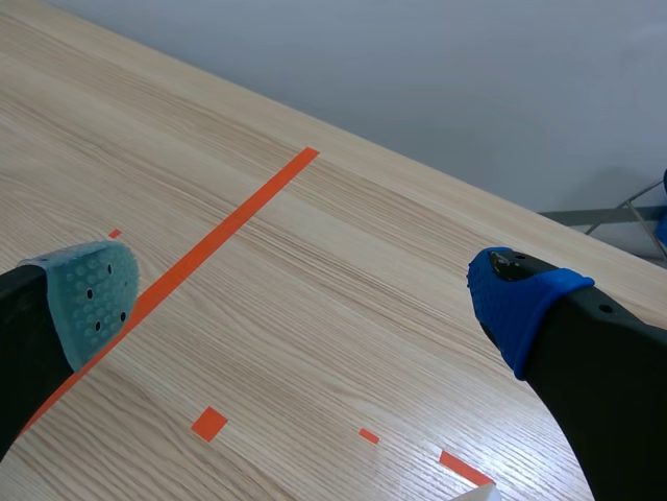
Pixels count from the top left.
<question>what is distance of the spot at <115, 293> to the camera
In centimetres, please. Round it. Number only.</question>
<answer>10</answer>
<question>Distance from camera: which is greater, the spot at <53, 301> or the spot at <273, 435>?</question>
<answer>spot at <273, 435></answer>
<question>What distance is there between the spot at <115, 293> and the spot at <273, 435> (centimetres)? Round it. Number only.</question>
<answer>25</answer>
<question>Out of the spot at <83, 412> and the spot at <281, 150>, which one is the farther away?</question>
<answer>spot at <281, 150></answer>
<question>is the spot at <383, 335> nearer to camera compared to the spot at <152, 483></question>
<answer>Nope.</answer>
